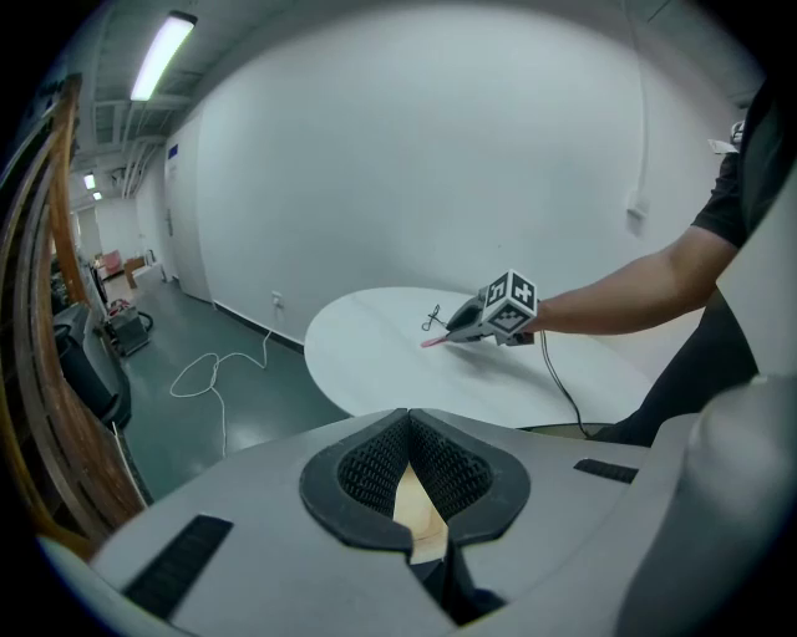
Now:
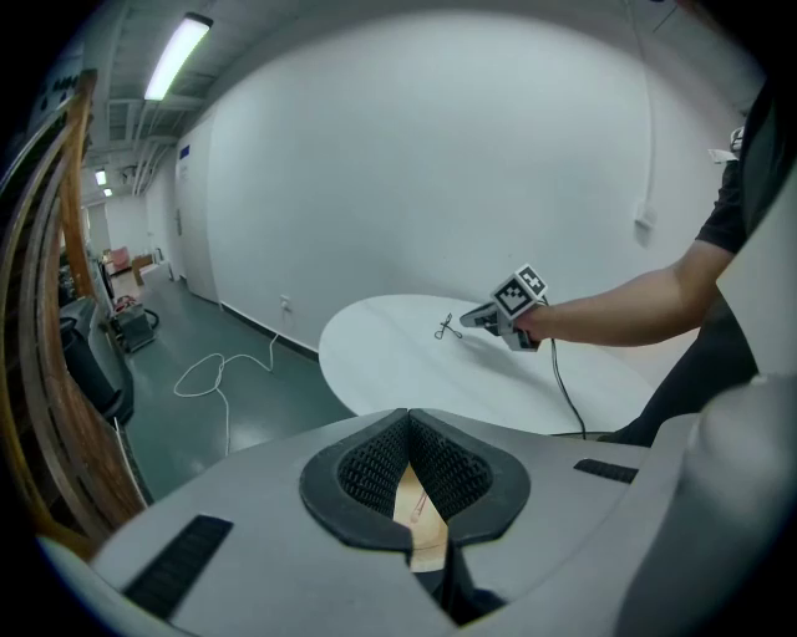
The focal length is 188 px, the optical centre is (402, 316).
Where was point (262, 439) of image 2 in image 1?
[260, 439]
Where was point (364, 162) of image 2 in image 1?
[351, 154]
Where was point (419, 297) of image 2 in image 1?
[409, 290]
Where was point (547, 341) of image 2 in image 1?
[538, 333]
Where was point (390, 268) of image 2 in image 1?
[380, 261]
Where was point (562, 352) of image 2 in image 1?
[553, 344]
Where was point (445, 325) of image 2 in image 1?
[432, 316]
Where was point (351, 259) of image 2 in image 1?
[341, 253]
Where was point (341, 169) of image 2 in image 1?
[329, 162]
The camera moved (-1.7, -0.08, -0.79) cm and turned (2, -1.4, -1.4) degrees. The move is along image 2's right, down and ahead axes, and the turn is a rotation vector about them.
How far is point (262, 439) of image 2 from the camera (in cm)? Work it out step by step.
In image 1: (260, 439)
Lens distortion: too large to triangulate
Depth ~ 77.1 cm
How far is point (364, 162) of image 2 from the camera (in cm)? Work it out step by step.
In image 1: (351, 154)
Lens distortion: too large to triangulate
Depth ~ 69.4 cm
